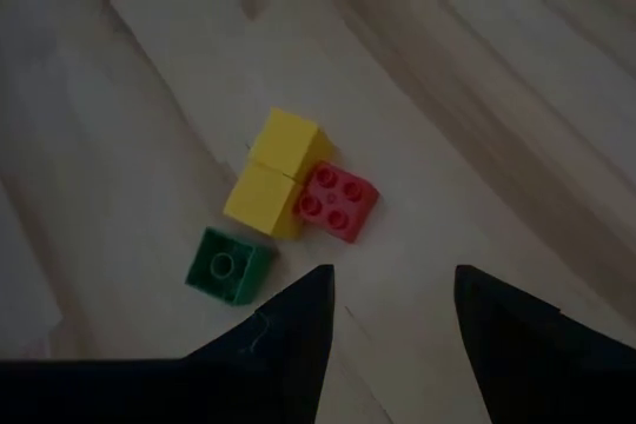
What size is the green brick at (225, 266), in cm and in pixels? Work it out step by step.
Real size: about 3.7 cm
Edges: (196, 255), (262, 281)
Size in the image = sqrt((262 - 196)^2 + (281 - 255)^2) = 71 px
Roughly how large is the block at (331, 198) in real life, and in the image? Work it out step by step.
Real size: about 3.5 cm
Edges: (306, 186), (366, 216)
Size in the image = sqrt((366 - 306)^2 + (216 - 186)^2) = 67 px
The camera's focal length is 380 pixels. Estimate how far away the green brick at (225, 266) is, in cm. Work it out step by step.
Distance from the camera = focal length * real size / size in the image = 380 * 3.7 / 71 = 19.8 cm
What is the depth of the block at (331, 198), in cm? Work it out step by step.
Distance from the camera = focal length * real size / size in the image = 380 * 3.5 / 67 = 19.9 cm
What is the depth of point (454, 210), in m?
0.199
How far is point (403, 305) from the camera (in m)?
0.196
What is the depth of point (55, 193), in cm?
25.8
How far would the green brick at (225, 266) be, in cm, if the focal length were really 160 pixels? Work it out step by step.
Distance from the camera = focal length * real size / size in the image = 160 * 3.7 / 71 = 8.3 cm
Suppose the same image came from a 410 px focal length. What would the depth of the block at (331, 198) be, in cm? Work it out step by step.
Distance from the camera = focal length * real size / size in the image = 410 * 3.5 / 67 = 21.4 cm
